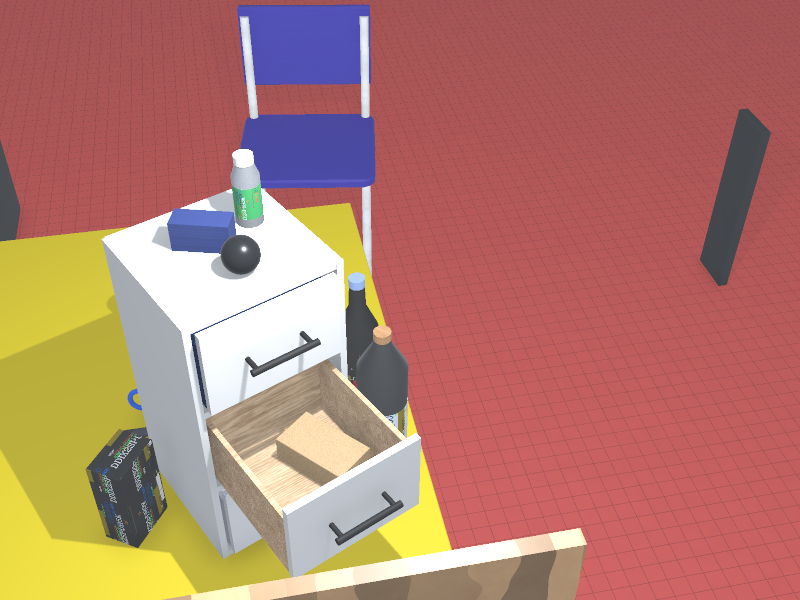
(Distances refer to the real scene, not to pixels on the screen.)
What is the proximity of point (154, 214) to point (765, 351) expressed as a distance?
222.3 cm

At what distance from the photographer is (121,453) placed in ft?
5.128

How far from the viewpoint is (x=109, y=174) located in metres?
3.870

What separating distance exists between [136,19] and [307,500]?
166.29 inches

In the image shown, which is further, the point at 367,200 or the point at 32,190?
the point at 32,190

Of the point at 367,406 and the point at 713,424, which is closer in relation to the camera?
the point at 367,406

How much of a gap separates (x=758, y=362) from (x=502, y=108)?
68.82 inches

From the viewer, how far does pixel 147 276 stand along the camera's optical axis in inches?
54.26

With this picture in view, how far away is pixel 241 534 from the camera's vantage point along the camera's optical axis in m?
1.596

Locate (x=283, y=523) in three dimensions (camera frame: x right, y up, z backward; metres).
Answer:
(-0.159, -0.304, -1.322)

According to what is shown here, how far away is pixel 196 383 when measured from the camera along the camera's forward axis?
1.360 m

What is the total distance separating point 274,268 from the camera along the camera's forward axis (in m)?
1.394

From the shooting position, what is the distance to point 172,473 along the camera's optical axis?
1683mm

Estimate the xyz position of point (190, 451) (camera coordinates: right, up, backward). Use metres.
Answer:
(-0.326, -0.236, -1.512)

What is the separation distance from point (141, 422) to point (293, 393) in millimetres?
433

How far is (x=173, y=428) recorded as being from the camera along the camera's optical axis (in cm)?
154.5

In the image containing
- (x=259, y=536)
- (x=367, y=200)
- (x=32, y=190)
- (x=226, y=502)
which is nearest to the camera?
(x=226, y=502)

